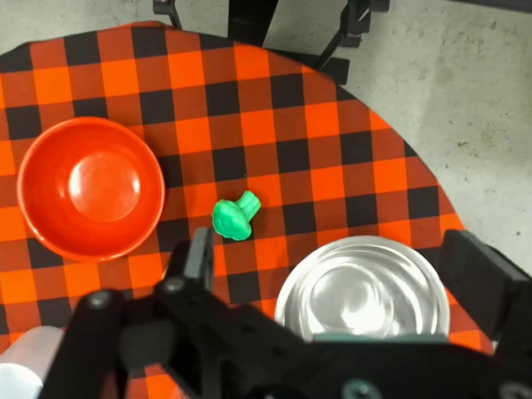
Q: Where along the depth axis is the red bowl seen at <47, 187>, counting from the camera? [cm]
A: About 48.4 cm from the camera.
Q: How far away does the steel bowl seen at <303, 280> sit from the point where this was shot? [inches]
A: Maybe 18.7 in.
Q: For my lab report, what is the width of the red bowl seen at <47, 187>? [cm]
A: It's about 16.0 cm across.
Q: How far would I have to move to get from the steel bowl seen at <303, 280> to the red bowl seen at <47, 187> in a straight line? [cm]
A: Best guess: 31.8 cm.
